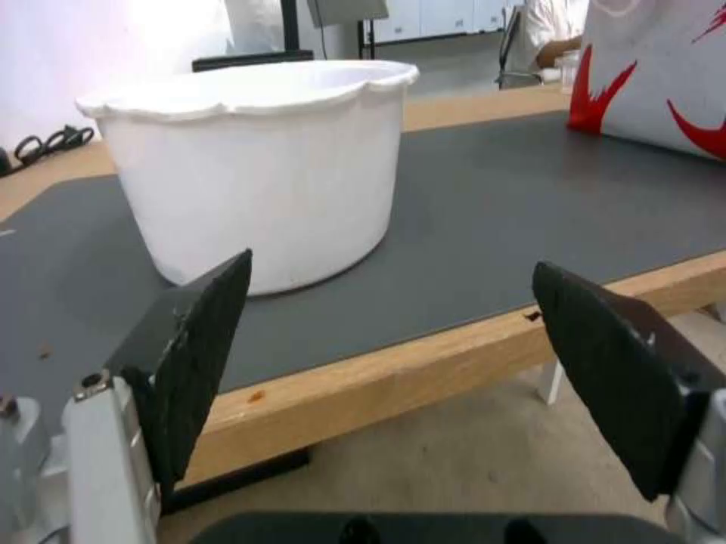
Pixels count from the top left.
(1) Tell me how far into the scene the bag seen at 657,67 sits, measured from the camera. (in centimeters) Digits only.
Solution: 39.4
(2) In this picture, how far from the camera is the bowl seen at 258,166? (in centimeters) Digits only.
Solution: 19.9
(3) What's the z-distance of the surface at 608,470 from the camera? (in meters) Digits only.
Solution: 1.018
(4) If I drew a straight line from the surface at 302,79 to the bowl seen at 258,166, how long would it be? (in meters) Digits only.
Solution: 0.192
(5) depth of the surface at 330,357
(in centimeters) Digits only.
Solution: 19.1
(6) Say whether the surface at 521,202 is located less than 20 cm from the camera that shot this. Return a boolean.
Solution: False
